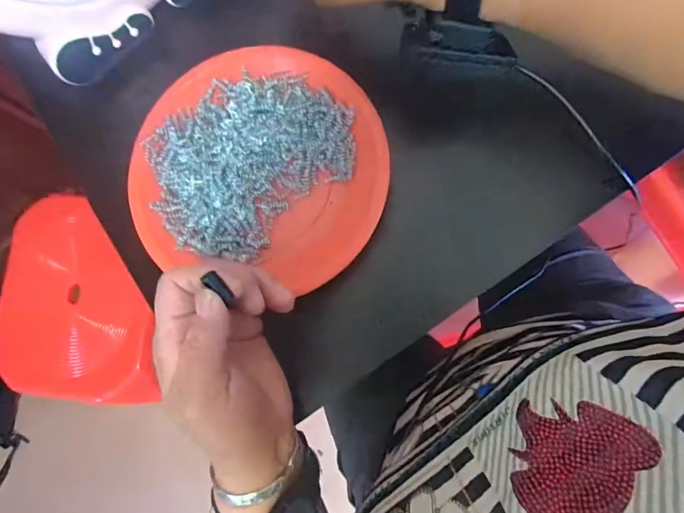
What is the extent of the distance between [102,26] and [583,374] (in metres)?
0.413

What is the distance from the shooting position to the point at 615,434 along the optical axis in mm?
179

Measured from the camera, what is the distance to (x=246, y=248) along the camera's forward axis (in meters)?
0.325

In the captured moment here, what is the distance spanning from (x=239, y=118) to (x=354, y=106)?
92mm

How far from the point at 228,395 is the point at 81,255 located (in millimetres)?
586

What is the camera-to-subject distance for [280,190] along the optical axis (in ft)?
1.083

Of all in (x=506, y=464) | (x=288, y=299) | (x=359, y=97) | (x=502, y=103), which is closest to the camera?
(x=506, y=464)

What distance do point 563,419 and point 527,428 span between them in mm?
18

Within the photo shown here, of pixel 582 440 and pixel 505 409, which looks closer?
pixel 582 440

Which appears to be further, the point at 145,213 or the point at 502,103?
the point at 502,103

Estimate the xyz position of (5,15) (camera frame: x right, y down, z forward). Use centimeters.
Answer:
(-24.1, -17.2, 29.9)

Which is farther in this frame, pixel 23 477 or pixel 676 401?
pixel 23 477

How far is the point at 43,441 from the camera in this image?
115.5cm

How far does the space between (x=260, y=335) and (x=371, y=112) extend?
0.586 ft

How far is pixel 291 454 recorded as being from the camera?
259 mm

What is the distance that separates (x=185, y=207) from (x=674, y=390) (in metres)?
0.317

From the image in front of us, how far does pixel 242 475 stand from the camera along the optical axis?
23.7 cm

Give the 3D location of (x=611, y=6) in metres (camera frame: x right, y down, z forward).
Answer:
(0.146, -0.136, 0.228)

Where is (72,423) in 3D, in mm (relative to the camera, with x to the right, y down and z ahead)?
(-761, 472, 1185)

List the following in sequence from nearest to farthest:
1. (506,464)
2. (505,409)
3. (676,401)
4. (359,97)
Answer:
1. (676,401)
2. (506,464)
3. (505,409)
4. (359,97)

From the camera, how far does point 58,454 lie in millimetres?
1164

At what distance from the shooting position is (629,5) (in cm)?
22.3

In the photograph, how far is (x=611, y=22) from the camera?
0.758 feet
